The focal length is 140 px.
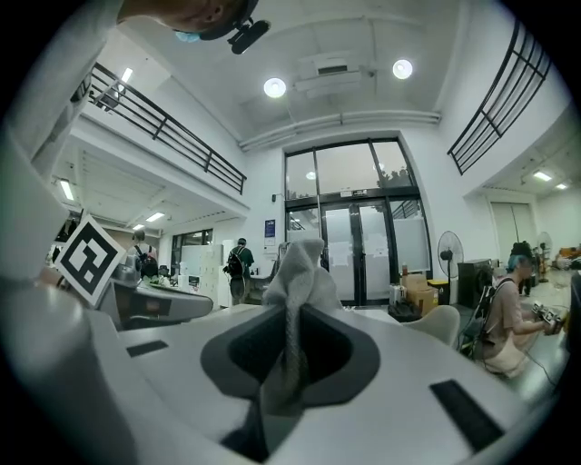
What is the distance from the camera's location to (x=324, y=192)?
133.67 inches

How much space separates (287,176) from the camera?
3849 millimetres

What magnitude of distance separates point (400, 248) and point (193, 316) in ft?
11.583

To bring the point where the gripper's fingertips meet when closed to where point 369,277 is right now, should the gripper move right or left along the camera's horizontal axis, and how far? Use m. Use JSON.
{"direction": "right", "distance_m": 1.681}

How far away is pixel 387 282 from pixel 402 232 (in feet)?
3.943

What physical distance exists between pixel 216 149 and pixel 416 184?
500.2 centimetres

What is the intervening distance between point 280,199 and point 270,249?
1283 millimetres

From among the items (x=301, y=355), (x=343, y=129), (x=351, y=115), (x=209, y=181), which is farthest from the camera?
(x=343, y=129)

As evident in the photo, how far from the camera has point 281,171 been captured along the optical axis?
141.28 inches

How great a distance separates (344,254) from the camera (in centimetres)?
303.2

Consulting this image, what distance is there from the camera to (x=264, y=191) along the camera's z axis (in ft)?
11.839

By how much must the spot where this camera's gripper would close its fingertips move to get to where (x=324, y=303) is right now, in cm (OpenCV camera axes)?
(3.4, 0.4, 0.2)

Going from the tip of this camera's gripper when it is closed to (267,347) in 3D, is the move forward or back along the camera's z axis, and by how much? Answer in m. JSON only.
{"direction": "back", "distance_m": 0.030}

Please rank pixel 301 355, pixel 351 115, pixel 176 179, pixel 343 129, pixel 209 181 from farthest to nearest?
1. pixel 343 129
2. pixel 351 115
3. pixel 209 181
4. pixel 176 179
5. pixel 301 355

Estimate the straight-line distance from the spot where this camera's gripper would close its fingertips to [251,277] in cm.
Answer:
318.1

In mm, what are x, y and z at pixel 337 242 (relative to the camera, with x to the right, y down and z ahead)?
(1035, 151, 3136)

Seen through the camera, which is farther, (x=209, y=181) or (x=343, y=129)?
(x=343, y=129)

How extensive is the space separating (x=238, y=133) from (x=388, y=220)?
4704 mm

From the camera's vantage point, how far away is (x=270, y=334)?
0.080 m

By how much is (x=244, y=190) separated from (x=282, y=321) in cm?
426.3

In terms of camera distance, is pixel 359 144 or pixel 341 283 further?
pixel 359 144

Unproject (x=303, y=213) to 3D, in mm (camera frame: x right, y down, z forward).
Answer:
(274, -588, 3530)

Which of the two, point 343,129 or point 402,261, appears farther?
point 343,129

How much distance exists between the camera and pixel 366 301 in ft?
8.696

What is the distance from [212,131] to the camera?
2.584m

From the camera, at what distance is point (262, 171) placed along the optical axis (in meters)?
3.757

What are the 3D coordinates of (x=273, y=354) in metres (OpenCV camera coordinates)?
(-0.014, 0.086, 0.081)
